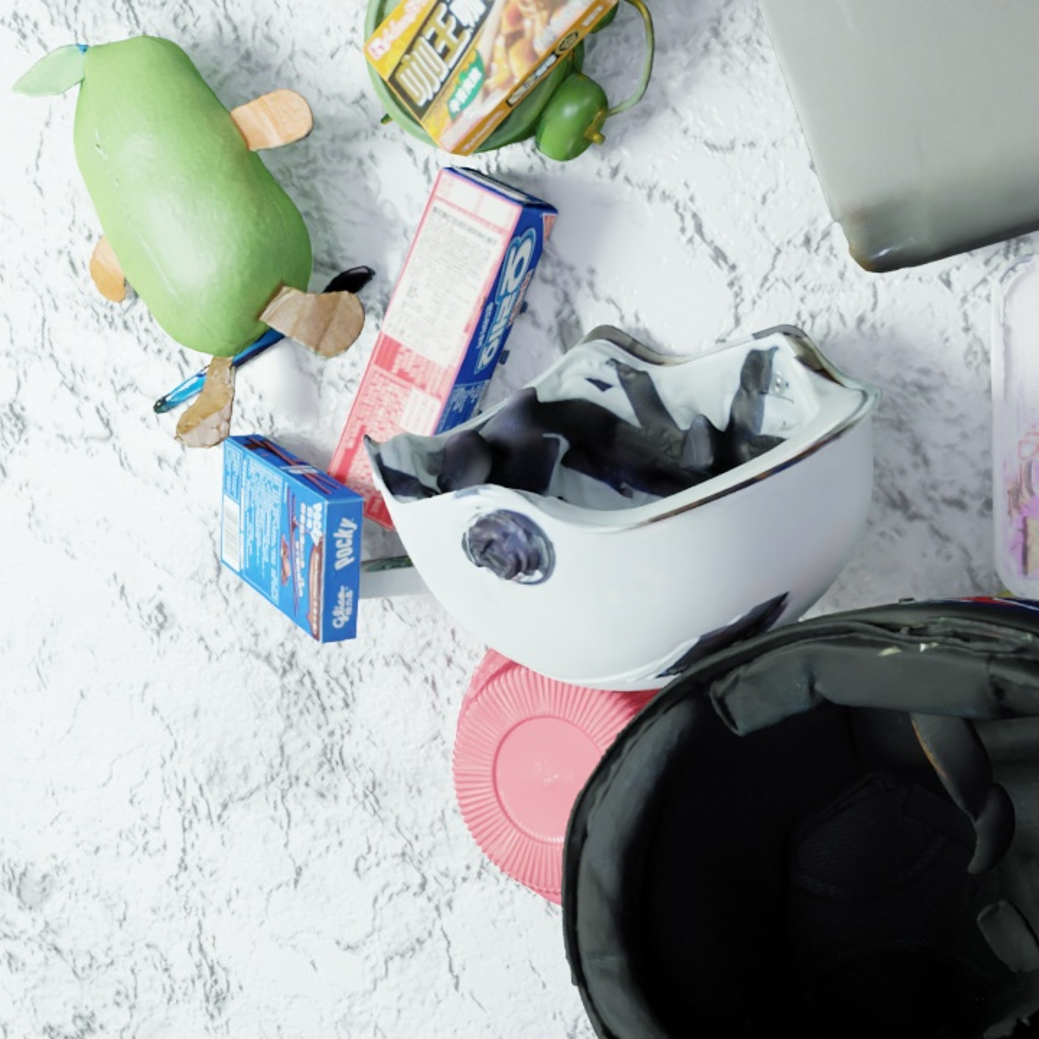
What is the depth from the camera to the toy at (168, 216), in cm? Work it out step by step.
Edges: (54, 49), (218, 445)
Actual size across the line of sight ~ 25.2 cm
Apparent size = sqrt((218 - 54)**2 + (445 - 49)**2) = 429 px
Focal length ~ 1320 px
Distance from the camera = focal length * actual size / apparent size = 1320 * 25.2 / 429 = 77.5 cm
